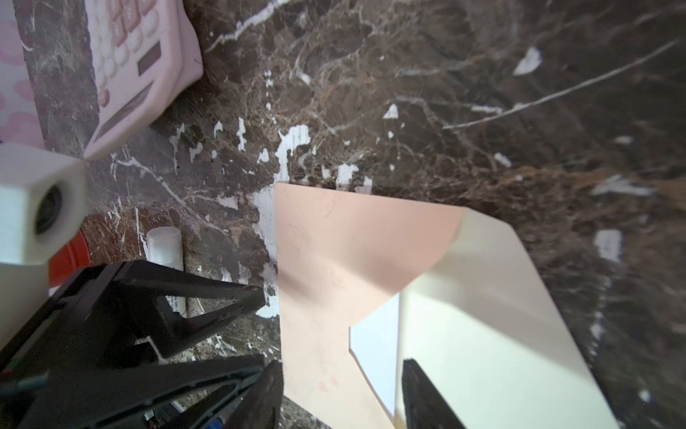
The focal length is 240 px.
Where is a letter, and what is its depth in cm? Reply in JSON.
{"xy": [379, 334], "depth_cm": 13.7}
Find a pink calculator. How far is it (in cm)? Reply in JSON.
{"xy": [137, 63], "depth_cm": 16.2}
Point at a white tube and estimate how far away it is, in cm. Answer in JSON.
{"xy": [165, 245], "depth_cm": 20.9}
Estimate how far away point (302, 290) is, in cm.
16.1
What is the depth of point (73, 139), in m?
0.304
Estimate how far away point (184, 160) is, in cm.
20.1
